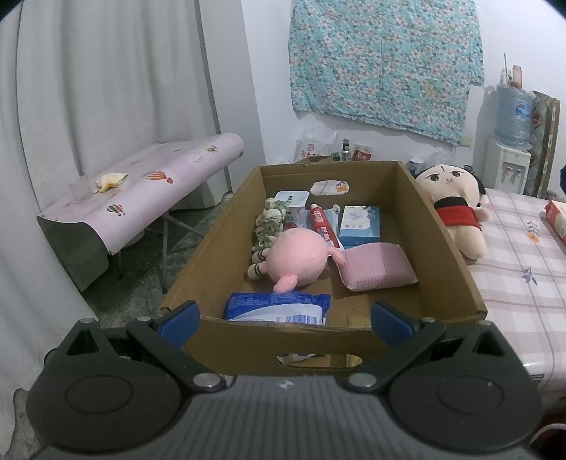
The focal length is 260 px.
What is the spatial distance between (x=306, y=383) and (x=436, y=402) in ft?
0.107

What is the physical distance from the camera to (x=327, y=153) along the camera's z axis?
5.166 feet

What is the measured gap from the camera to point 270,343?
0.199 m

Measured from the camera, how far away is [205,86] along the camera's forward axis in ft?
4.057

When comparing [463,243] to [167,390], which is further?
[463,243]

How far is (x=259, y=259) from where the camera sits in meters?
0.373

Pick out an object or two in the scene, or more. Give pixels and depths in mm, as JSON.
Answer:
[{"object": "cardboard box", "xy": [438, 244], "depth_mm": 253}, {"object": "doll", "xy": [456, 205], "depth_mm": 337}]

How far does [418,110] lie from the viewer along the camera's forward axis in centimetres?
143.5

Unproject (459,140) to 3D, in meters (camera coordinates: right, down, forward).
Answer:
(1.138, -0.655, 1.430)

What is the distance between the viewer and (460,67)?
117.6cm

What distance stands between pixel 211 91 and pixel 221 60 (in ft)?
0.638

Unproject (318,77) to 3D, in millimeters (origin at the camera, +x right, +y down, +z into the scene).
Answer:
(192, -1068, 1530)

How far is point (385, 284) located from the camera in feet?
1.017

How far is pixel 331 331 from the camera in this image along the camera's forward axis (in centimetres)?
18.0

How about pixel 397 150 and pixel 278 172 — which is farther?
pixel 397 150

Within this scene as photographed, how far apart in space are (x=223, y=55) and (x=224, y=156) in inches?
28.09

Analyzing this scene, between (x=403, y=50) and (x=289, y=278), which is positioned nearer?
(x=289, y=278)

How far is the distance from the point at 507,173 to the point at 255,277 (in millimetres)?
1699
